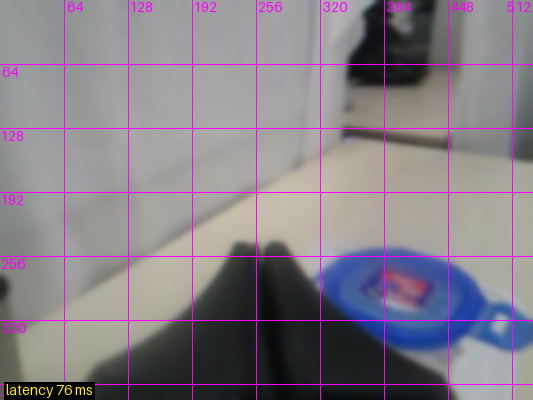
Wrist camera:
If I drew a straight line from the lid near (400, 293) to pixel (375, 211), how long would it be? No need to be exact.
48 cm.
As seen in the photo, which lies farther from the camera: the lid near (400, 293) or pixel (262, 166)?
Pixel (262, 166).
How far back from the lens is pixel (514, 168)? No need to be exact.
85 cm.
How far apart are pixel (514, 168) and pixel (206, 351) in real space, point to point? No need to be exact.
95 cm.
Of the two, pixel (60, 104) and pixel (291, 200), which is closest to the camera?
Pixel (60, 104).
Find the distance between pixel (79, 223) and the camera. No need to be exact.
52 cm.
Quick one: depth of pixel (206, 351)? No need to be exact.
6 cm.
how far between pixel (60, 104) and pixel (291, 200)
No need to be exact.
42 cm.
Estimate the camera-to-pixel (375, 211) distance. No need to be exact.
70 cm.
